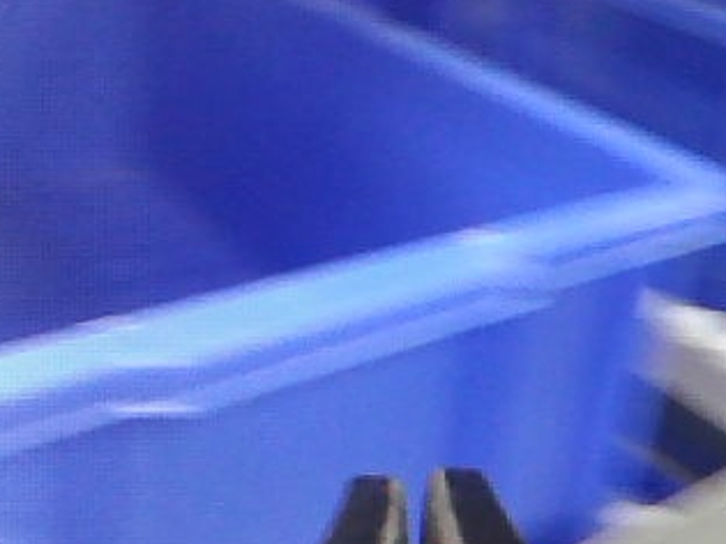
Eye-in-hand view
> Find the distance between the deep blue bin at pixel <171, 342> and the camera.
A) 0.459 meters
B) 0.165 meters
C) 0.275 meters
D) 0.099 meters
C)
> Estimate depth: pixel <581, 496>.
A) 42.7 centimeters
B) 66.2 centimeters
A)
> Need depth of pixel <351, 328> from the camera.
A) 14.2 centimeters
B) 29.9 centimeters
B)
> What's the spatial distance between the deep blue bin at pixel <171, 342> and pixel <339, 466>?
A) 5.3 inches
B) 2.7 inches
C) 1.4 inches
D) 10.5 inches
B)
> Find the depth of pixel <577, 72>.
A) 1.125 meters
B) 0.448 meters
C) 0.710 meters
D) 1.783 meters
C)
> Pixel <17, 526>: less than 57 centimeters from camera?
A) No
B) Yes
B)
